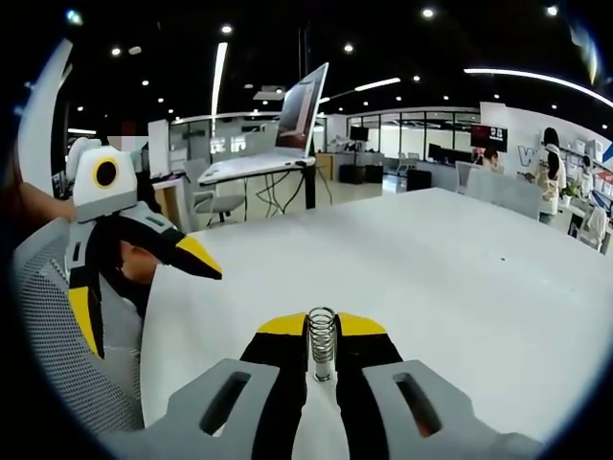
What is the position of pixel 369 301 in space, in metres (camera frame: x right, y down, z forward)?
(0.067, 0.094, 0.235)

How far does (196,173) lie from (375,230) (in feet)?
6.39

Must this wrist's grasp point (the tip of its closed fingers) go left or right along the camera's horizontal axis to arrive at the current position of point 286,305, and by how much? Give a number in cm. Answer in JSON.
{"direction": "left", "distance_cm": 3.8}

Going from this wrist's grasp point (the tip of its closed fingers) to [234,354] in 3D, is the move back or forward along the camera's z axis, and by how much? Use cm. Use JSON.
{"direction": "forward", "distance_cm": 3.3}

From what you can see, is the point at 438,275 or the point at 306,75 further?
the point at 306,75

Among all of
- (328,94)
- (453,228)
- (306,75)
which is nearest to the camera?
(453,228)

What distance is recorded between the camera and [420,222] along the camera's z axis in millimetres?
490

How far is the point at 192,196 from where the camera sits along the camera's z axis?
5.721 ft

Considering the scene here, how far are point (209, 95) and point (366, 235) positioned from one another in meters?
5.23

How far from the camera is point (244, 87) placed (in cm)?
377.5

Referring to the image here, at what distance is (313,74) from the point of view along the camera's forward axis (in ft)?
1.39

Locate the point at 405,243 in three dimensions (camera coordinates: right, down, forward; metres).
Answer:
(0.180, 0.036, 0.378)

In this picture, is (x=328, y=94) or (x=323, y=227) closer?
(x=323, y=227)

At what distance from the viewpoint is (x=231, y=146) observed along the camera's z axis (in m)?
4.68

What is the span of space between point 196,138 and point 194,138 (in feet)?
0.18

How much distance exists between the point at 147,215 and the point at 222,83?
4.88 metres

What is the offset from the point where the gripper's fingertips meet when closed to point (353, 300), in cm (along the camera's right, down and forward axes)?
(4.4, 3.1, 11.3)

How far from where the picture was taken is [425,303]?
220 millimetres

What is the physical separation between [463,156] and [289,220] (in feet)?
15.36

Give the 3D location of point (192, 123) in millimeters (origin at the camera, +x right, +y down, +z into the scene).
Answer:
(-3252, -2735, 4186)

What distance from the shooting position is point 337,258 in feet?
1.10

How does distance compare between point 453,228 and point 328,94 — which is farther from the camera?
point 328,94

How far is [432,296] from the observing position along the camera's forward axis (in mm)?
230

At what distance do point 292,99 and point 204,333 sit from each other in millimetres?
657

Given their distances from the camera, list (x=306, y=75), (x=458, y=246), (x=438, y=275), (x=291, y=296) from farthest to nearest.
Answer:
(x=306, y=75), (x=458, y=246), (x=438, y=275), (x=291, y=296)

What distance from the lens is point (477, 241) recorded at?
36.8 cm

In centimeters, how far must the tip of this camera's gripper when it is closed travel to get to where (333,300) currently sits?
11.9
